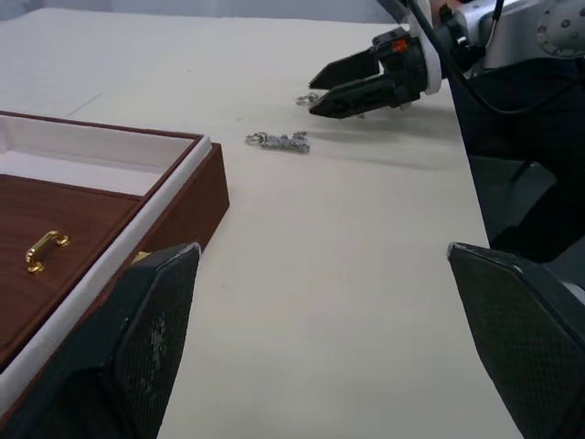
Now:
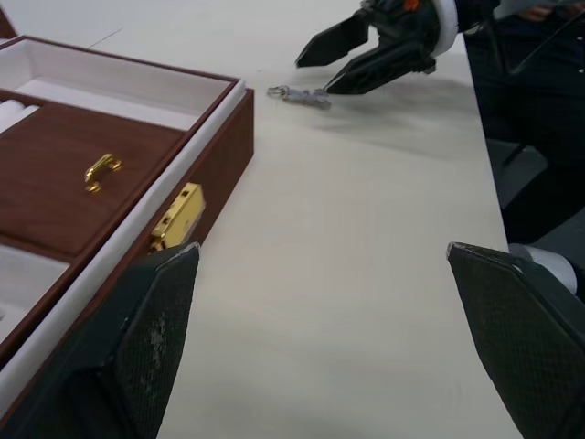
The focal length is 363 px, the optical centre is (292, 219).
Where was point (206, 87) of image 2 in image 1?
[172, 146]
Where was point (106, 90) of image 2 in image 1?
[78, 155]
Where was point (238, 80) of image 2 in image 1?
[202, 136]
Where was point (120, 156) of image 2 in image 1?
[67, 231]
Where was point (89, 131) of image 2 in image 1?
[42, 205]
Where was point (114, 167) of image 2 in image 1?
[62, 243]
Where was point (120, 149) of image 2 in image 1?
[70, 223]
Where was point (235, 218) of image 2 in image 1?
[207, 277]
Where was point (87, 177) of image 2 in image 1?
[28, 258]
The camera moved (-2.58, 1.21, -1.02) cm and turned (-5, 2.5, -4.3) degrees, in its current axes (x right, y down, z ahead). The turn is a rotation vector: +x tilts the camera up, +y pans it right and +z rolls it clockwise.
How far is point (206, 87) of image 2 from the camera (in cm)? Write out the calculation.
Same point in image 1: (172, 146)
Lens distortion: small
Corrected for the turn = (172, 146) rotated by (5, -2.5, 4.3) degrees = (158, 101)
Disparity in x = 158 - 206 = -48 px
Pixels from centre = 158 - 292 = -134 px
Depth = (focal length * move right - pixels from centre * move ahead) / disparity = (363 * (-2.58) - (-134) * (-1.02)) / (-48) = (-936.54 - 136.68) / (-48) = -1073.22 / (-48) = 22.4 cm
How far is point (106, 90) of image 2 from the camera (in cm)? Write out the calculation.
Same point in image 1: (78, 155)
Lens distortion: small
Corrected for the turn = (78, 155) rotated by (5, -2.5, 4.3) degrees = (58, 102)
Disparity in x = 58 - 106 = -48 px
Pixels from centre = 58 - 292 = -234 px
Depth = (focal length * move right - pixels from centre * move ahead) / disparity = (363 * (-2.58) - (-234) * (-1.02)) / (-48) = (-936.54 - 238.68) / (-48) = -1175.22 / (-48) = 24.5 cm
